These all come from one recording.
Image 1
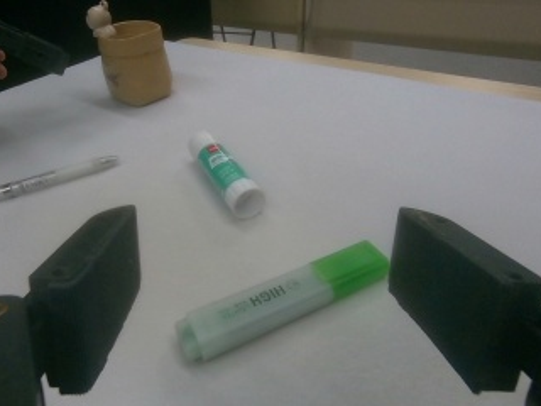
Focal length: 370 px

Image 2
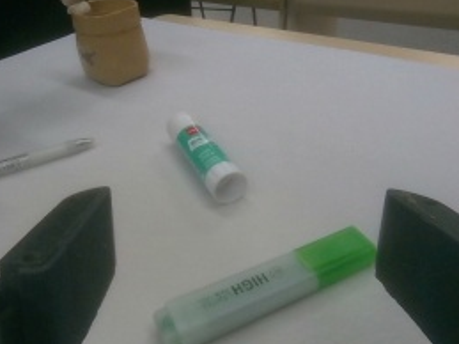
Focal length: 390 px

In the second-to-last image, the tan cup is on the left.
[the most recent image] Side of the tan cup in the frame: left.
